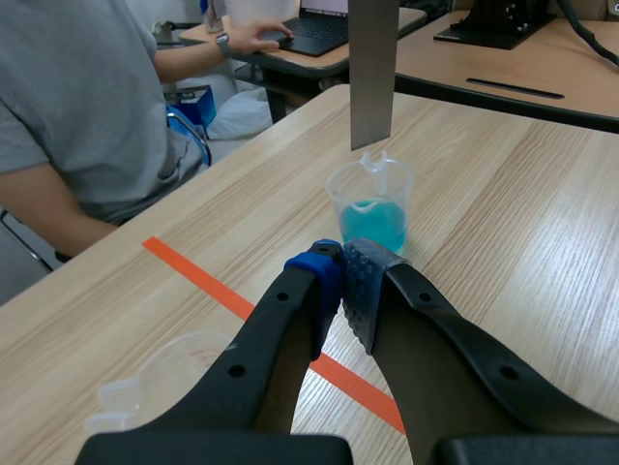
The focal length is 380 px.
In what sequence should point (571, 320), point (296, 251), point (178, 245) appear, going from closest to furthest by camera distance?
point (571, 320) → point (296, 251) → point (178, 245)

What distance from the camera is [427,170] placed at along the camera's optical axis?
55.1 cm

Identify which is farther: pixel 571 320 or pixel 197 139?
pixel 197 139

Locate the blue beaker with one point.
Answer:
(372, 207)

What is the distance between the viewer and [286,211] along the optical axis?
0.53 meters

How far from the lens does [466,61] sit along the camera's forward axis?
31.61 inches

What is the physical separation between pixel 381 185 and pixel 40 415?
16.76 inches

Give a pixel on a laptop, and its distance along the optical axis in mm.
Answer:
[324,29], 1068 mm

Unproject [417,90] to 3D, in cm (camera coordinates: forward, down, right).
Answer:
(77.7, -30.8, 21.6)

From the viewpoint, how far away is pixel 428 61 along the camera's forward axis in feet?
2.71

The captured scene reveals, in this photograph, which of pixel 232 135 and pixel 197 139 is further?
pixel 232 135

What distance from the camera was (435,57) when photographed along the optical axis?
837mm

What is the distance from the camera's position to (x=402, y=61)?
84.4 cm

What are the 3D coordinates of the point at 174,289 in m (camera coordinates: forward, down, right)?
(0.452, 0.058, -0.164)

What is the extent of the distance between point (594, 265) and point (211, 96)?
2226 millimetres

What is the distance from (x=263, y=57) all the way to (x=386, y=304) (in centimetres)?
106.1

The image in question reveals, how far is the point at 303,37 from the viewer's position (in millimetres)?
1046

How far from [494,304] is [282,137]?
17.92 inches

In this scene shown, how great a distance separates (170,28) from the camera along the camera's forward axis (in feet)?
6.81

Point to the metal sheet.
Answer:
(372, 73)
